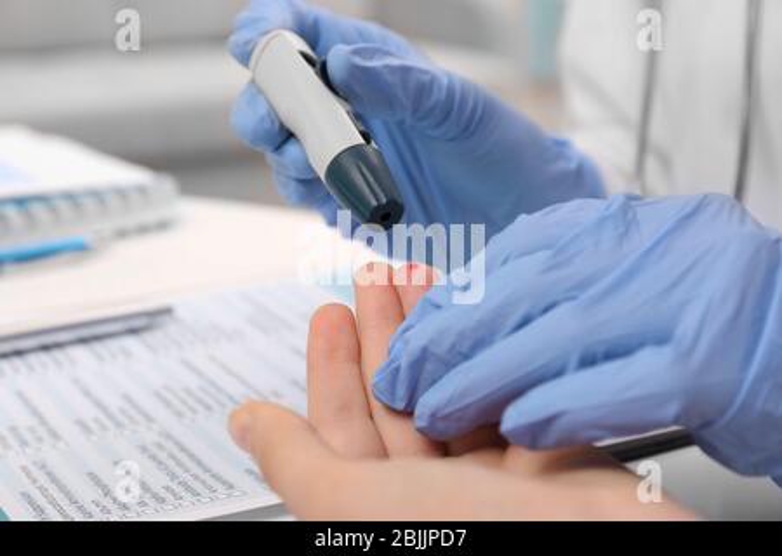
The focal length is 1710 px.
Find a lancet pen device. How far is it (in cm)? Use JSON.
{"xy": [325, 129], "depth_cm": 64.0}
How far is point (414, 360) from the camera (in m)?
0.567
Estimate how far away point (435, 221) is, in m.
0.825
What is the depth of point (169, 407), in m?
0.670
